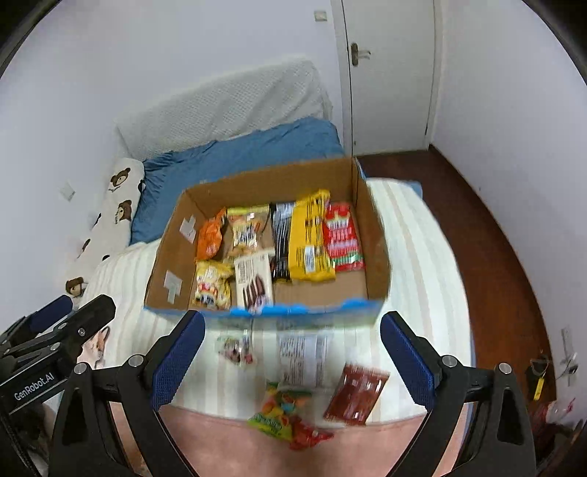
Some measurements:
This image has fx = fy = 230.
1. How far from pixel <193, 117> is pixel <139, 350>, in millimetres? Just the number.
1395
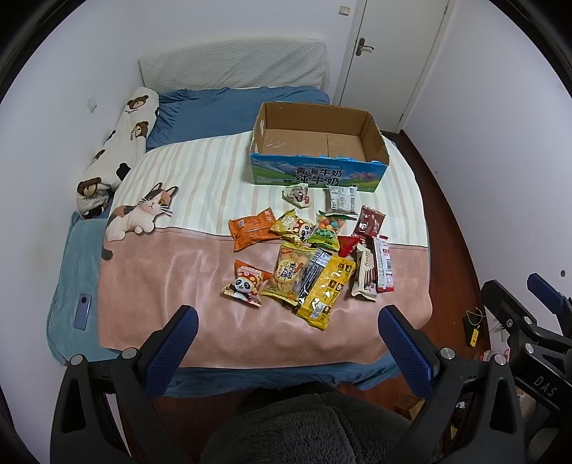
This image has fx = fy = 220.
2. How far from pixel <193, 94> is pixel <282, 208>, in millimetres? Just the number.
1392
